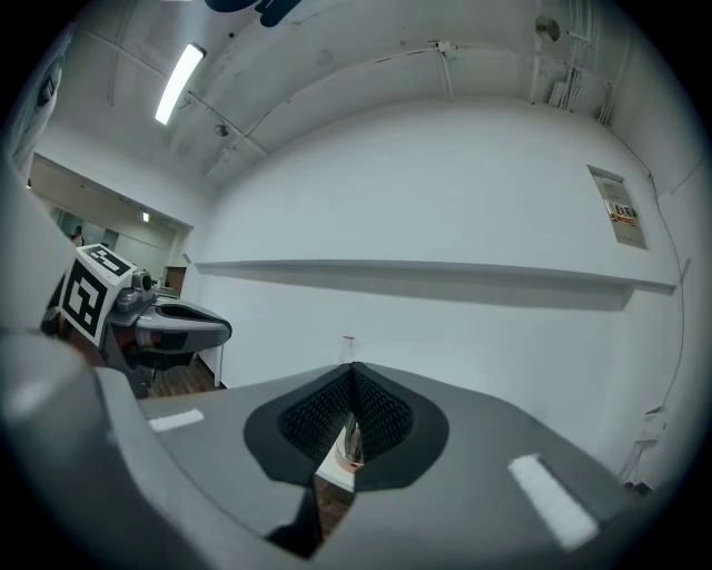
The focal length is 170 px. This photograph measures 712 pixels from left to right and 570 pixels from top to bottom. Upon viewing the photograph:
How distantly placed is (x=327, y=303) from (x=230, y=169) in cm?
300.8

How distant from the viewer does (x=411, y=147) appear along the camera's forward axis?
2.957 ft

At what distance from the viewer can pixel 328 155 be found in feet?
4.023

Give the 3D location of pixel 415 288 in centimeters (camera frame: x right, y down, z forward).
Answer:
(31.0, 3.2, 86.0)

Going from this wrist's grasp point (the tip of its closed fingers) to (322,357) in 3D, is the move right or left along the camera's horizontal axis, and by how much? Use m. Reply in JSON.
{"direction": "left", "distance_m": 0.213}

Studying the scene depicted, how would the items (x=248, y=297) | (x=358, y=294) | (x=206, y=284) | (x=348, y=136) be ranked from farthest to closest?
(x=206, y=284) → (x=248, y=297) → (x=348, y=136) → (x=358, y=294)

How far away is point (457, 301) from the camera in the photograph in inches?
29.80

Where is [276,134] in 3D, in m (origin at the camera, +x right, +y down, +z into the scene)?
(-1.001, -1.854, 1.568)

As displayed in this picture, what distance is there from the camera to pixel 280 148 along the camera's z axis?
5.722 ft

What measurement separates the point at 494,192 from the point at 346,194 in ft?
2.795

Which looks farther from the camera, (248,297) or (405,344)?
(248,297)

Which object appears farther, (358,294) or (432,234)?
(358,294)

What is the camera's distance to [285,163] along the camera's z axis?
1.535 meters

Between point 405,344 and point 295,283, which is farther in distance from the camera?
point 295,283

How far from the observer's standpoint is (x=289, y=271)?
4.186 ft

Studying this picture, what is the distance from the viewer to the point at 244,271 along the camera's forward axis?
1.592 metres

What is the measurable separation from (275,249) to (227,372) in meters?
1.482

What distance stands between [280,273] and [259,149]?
1.925 metres

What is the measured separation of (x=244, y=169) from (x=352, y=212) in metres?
2.599

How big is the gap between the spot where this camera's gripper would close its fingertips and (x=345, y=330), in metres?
0.903

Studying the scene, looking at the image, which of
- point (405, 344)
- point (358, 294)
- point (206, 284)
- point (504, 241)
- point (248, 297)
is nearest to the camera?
point (504, 241)

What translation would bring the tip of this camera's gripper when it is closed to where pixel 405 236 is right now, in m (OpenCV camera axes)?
(0.245, -0.279, 0.681)

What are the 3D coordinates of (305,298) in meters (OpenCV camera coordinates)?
(-0.361, 0.113, 1.150)

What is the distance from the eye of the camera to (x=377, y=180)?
941 mm

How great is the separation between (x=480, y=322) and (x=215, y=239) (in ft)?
9.667

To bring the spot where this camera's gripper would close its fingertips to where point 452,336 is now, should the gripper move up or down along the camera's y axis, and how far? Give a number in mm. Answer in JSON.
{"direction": "down", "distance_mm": 210}

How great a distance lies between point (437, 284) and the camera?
0.816 m
